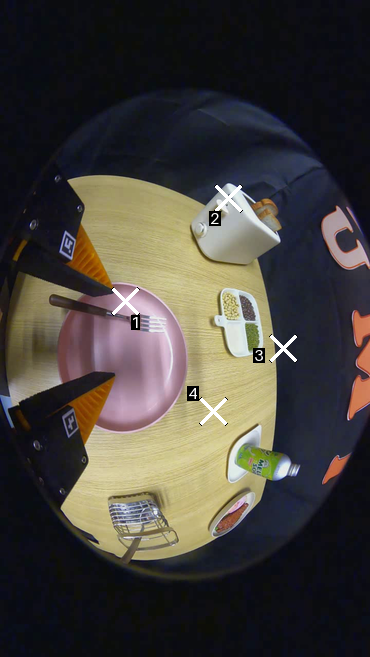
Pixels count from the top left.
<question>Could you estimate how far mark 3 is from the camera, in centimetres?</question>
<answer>52.9 centimetres</answer>
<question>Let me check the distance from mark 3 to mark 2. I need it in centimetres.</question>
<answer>56.2 centimetres</answer>
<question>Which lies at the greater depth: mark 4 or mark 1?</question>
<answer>mark 4</answer>
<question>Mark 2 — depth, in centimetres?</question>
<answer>23.4 centimetres</answer>
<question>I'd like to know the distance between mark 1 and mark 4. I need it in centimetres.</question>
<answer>27.2 centimetres</answer>
